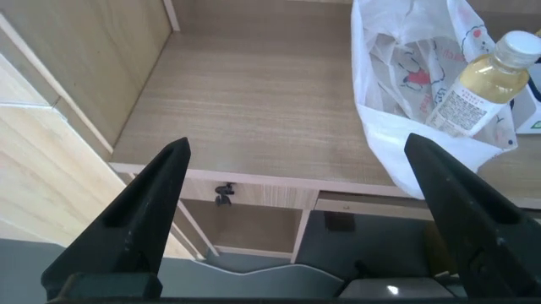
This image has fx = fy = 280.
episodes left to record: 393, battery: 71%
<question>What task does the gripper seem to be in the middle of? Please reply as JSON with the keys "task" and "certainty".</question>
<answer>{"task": "possibly handling the items on the right side of the wooden surface, though the open gripper isn't holding anything yet", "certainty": "low"}</answer>
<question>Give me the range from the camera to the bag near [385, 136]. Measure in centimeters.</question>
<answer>34.0</answer>
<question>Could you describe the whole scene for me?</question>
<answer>A gripper with two black fingers is held open in front of a light wooden surface, which is mostly bare on the left and in the middle. On the right there is a white plastic bag with printed pictures, along with a capped bottle of yellowish liquid. Below the surface's front edge there is an open wooden compartment, a pale cable and a grey floor.</answer>
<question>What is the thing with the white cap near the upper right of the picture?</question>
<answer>It's a clear bottle with a white label, holding a yellowish liquid.</answer>
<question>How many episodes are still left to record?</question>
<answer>There are 393 episodes left to record.</answer>
